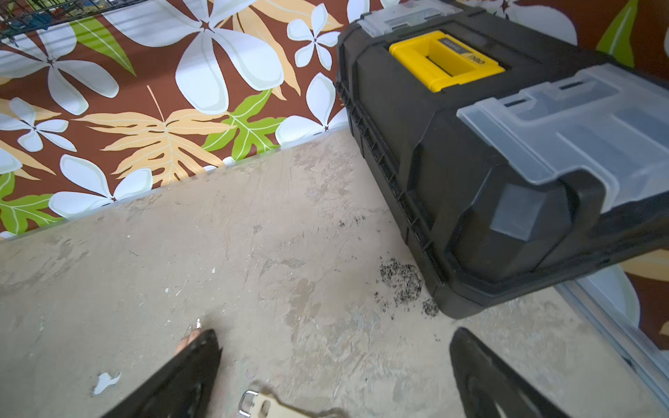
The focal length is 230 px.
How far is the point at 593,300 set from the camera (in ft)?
0.850

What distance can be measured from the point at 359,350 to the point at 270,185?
1.007 feet

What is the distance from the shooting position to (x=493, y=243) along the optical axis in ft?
0.495

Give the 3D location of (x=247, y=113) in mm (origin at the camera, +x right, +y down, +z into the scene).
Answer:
(-177, -184, 487)

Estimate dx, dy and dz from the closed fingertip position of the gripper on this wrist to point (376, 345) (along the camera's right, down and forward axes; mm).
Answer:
(49, 94, 171)

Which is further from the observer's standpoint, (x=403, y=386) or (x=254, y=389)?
(x=254, y=389)

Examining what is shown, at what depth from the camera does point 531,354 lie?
9.35 inches

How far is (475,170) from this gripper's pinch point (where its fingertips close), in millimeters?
136

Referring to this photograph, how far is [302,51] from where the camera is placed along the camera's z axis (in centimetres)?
43.8

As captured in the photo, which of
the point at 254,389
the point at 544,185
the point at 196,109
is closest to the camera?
the point at 544,185

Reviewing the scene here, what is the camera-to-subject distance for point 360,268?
0.323 meters

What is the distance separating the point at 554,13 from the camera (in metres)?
0.262

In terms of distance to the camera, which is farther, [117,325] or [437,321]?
[117,325]

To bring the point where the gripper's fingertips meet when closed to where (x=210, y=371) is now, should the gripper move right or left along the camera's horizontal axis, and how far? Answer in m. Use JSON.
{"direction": "left", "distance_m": 0.047}

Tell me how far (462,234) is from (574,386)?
0.641 ft

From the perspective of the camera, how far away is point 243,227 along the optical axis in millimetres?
400

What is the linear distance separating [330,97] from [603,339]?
1.722ft

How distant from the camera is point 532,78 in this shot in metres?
0.200

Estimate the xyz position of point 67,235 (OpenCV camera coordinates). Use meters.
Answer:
(-0.527, 0.051, 0.465)

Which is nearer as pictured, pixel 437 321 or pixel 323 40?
pixel 437 321

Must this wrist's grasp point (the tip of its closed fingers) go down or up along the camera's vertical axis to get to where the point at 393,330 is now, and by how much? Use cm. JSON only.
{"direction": "down", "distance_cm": 8.1}

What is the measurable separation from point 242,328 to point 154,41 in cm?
43.1

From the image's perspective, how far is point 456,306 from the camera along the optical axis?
0.740 feet

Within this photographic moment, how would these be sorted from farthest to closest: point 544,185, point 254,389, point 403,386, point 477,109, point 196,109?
point 196,109 > point 254,389 > point 403,386 > point 477,109 > point 544,185

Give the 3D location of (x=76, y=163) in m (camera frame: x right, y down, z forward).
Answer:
(-0.507, -0.082, 0.462)

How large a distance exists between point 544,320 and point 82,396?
1.783 feet

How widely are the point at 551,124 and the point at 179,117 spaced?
1.804 ft
